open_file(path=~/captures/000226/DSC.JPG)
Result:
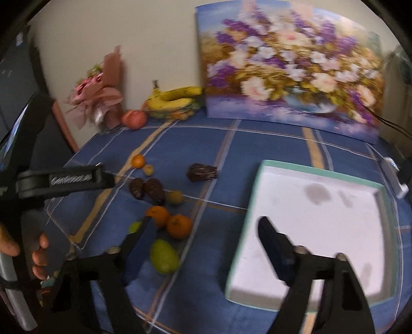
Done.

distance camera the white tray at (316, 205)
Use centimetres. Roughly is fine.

22cm

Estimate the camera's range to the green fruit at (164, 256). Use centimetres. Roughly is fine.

18cm

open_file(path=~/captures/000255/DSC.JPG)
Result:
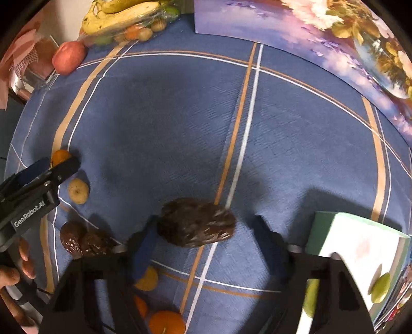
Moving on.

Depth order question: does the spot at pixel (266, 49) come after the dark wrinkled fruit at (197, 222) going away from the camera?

yes

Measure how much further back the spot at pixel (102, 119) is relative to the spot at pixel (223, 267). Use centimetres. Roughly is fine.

3cm

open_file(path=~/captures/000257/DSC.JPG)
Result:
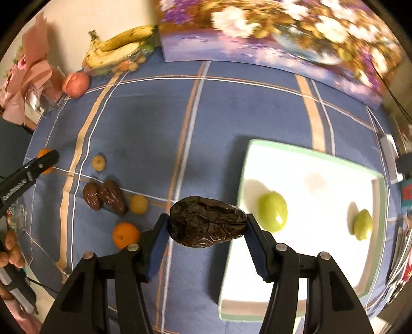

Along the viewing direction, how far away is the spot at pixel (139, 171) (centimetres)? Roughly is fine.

22cm

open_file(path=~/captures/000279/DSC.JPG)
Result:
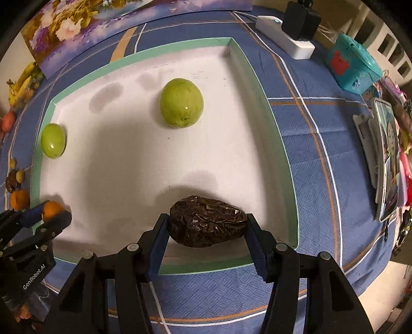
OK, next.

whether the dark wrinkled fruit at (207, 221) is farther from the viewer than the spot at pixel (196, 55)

no

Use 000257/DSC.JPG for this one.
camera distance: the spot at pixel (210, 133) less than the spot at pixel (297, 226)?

no

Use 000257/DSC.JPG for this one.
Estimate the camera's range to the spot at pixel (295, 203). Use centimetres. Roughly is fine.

19cm

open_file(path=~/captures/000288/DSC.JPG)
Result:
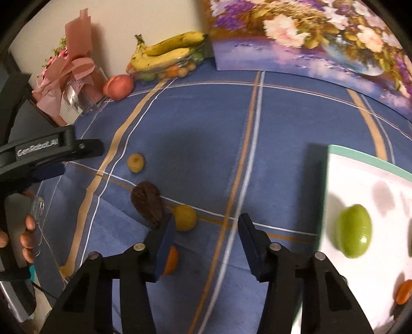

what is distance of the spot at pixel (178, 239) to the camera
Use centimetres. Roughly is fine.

15cm

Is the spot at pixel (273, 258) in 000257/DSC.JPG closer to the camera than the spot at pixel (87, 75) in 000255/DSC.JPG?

yes

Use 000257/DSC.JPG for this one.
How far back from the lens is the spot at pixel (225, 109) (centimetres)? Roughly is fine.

23cm

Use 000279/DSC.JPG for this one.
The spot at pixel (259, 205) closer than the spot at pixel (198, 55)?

yes

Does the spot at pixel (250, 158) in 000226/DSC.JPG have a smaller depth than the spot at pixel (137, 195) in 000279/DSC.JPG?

no

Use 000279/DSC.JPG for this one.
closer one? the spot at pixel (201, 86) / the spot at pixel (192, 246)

the spot at pixel (192, 246)

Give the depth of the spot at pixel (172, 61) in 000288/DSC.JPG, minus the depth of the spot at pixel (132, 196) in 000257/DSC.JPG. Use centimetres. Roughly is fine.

7cm

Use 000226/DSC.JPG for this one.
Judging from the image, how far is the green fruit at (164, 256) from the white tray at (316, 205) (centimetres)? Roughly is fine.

25cm

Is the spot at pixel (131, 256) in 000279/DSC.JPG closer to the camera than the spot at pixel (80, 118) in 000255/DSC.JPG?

yes

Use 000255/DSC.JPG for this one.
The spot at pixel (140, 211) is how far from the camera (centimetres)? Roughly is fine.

13cm

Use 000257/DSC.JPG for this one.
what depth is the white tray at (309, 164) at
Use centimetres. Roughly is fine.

20cm

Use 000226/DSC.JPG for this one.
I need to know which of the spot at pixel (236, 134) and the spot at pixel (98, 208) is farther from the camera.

the spot at pixel (236, 134)

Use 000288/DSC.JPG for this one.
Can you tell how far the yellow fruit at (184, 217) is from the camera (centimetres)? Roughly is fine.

15cm

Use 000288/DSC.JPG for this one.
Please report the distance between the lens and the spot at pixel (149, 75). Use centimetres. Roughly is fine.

33cm

